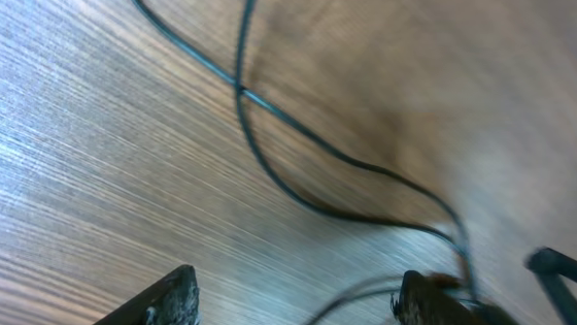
Seen from the camera, which is farther off, pixel (73,279) or pixel (299,28)? Use a full sentence.
From the camera's viewpoint, the farther of pixel (73,279) and pixel (299,28) is pixel (73,279).
How far is pixel (199,177) to pixel (163,186)? [m] Round it. Use a full sentence.
The direct distance between pixel (199,177) and pixel (163,186) works out to 0.02 meters.
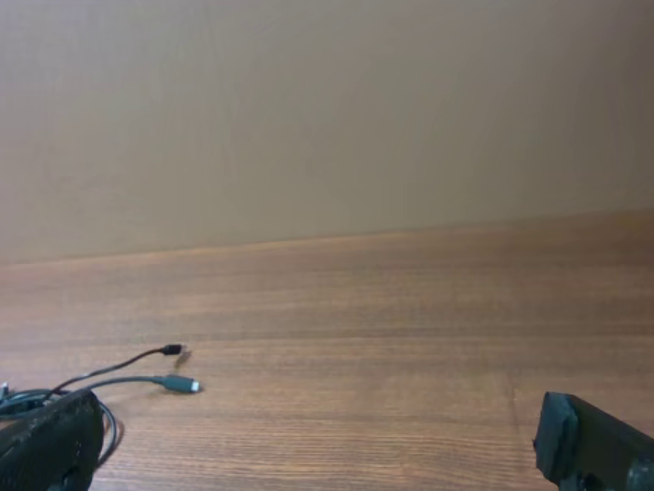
Seen from the camera, which is farther off, pixel (470,165) or pixel (385,390)? Use a full sentence.
From the camera's viewpoint, the farther of pixel (470,165) and pixel (385,390) is pixel (470,165).
How far is pixel (234,381) to pixel (637,253)? [m] Round it. Use a full sentence.
The direct distance between pixel (234,381) and pixel (637,253) works out to 0.43 meters.
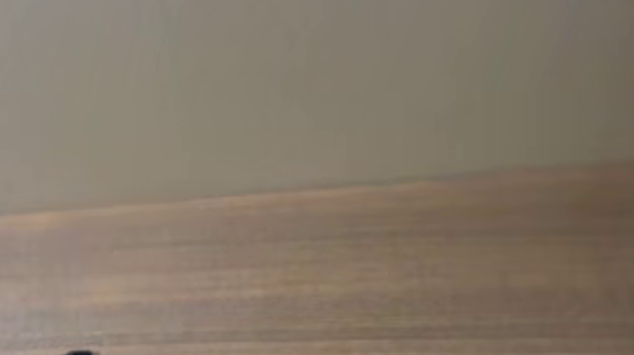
Seen from the camera, which is farther off, pixel (497,321) or pixel (16,155)? Use a full sentence.
From the camera's viewpoint, the farther of pixel (497,321) and pixel (16,155) is pixel (16,155).
How far is pixel (262,82) to pixel (485,281)? [m] Round it. Use a full sentence.
The direct distance between pixel (262,82) and pixel (485,281) works out to 0.27 meters.
